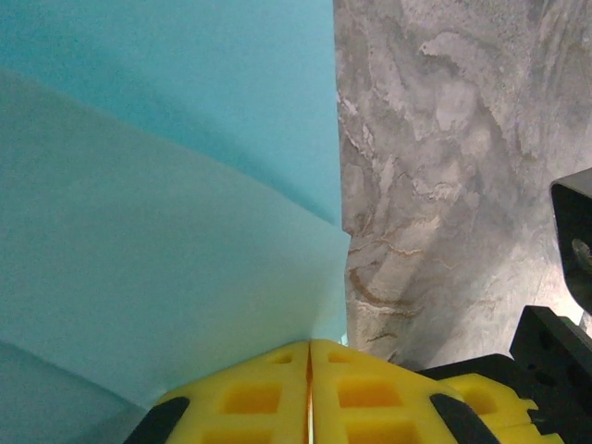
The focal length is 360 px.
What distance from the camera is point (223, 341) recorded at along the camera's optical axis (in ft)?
0.237

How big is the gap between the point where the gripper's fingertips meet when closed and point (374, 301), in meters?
0.029

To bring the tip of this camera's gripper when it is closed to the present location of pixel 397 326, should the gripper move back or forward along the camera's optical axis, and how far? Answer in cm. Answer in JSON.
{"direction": "forward", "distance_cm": 3.2}

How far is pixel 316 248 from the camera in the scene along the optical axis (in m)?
0.082

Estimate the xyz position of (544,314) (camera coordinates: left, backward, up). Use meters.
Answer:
(-0.090, -0.133, -0.034)

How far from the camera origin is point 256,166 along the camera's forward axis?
68mm

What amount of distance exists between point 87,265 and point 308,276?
4.6cm

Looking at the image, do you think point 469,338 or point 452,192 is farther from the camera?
point 469,338

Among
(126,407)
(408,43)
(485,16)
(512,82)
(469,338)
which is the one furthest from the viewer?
(469,338)

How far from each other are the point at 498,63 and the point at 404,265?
76 millimetres

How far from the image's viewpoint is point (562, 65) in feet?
0.542

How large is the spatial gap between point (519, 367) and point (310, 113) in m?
0.106

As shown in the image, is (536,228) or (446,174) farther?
(536,228)

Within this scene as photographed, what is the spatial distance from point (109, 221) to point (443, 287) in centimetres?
12.6

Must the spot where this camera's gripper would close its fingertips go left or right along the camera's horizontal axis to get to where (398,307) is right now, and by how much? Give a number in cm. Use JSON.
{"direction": "right", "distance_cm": 3.1}

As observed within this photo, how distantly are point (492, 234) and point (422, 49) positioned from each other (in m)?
0.103

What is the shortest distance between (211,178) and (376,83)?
48 millimetres

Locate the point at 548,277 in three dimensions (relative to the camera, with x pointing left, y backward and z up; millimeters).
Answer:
(-186, -270, -41)

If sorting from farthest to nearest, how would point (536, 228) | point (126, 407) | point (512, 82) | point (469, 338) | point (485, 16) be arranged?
point (536, 228) → point (469, 338) → point (512, 82) → point (485, 16) → point (126, 407)

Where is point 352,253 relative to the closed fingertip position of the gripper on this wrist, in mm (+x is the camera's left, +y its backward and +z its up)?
(-13, -3, 27)

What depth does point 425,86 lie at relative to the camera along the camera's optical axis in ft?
0.320

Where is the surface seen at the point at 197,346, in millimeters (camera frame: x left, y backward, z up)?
(20, -69, -23)

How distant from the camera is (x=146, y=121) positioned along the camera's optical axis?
53 millimetres

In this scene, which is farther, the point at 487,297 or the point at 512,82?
the point at 487,297

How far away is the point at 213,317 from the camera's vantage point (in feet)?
0.226

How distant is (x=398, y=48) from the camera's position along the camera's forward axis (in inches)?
3.38

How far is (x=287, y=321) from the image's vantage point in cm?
8.3
